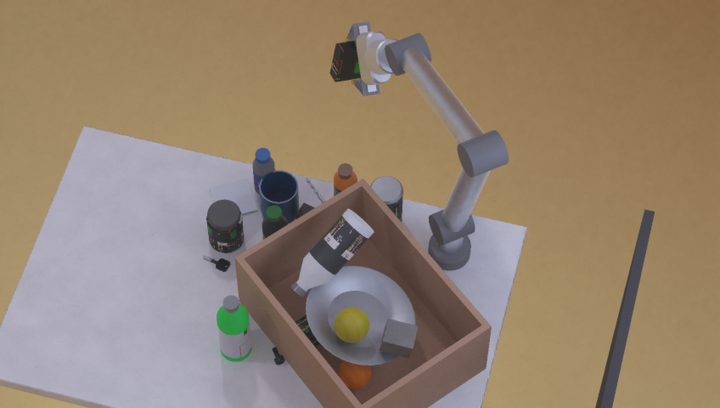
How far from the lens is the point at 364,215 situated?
146.76 inches

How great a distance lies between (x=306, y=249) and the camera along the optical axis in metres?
3.701

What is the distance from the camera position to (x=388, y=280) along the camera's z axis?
3632 millimetres

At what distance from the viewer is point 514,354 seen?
4582mm

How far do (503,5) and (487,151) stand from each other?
75.15 inches

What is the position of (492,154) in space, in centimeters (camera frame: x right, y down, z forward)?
(23.1, -8.6, 329.6)

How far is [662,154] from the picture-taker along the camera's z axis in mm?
4890

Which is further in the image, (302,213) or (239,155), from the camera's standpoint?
(239,155)

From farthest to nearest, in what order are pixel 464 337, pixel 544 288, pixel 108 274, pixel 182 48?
pixel 182 48
pixel 544 288
pixel 108 274
pixel 464 337

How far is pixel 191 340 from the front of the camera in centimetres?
366.5

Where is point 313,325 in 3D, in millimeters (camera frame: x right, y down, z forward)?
(-86, 227, 3535)

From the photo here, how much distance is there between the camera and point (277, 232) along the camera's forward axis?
3595 millimetres

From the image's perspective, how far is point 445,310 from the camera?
3.620m

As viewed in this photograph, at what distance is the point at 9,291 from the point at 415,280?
4.571ft

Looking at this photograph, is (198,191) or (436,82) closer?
(436,82)

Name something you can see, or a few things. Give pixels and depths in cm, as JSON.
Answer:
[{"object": "box", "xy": [345, 62], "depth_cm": 388.8}, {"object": "plate", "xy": [363, 297], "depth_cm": 361.4}]

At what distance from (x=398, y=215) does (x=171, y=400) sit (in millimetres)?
577

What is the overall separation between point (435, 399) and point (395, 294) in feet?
0.704
